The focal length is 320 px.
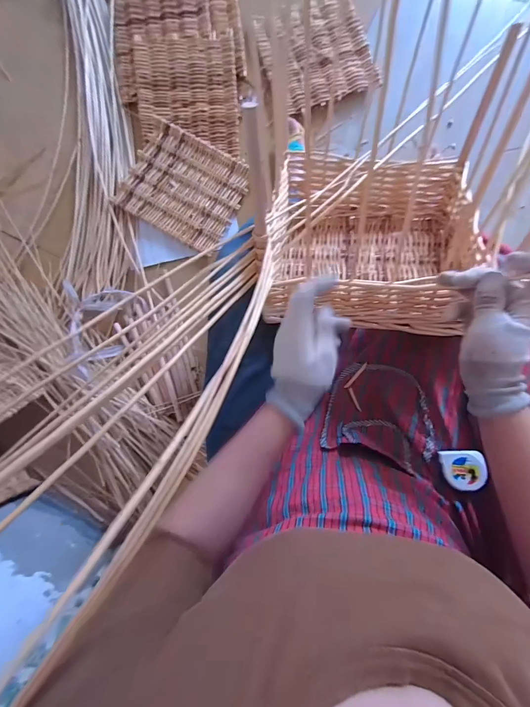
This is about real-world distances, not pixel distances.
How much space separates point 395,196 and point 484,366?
0.379m

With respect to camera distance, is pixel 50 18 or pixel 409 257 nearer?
pixel 409 257

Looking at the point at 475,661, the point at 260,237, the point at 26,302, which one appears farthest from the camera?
the point at 26,302

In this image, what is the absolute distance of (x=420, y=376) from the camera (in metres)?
0.478

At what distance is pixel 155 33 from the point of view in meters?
0.827

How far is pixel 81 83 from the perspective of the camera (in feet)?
2.833

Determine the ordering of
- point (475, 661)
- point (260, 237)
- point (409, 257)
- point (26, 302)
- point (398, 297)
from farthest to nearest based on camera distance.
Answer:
point (26, 302)
point (409, 257)
point (398, 297)
point (260, 237)
point (475, 661)

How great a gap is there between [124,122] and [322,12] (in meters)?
0.574

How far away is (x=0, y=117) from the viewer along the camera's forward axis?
910 mm

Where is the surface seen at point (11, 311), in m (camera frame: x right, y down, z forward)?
(-0.645, -0.108, 0.815)

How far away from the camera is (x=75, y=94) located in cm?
87.0

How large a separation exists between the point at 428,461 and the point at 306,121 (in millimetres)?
883

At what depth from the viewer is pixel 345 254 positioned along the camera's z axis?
0.558m

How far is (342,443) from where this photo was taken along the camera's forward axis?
0.448m

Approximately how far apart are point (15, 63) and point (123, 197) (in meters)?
0.529

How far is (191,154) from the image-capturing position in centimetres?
83.4

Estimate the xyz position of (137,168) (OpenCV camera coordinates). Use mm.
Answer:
(-338, -489, 846)

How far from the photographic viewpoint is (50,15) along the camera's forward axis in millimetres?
900

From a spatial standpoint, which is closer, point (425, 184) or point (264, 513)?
point (264, 513)

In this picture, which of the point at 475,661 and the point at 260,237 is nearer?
the point at 475,661

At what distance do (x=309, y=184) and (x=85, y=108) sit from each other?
0.730m

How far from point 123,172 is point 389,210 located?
695 mm

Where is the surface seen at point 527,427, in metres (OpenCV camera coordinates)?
(0.277, 0.078, 0.337)
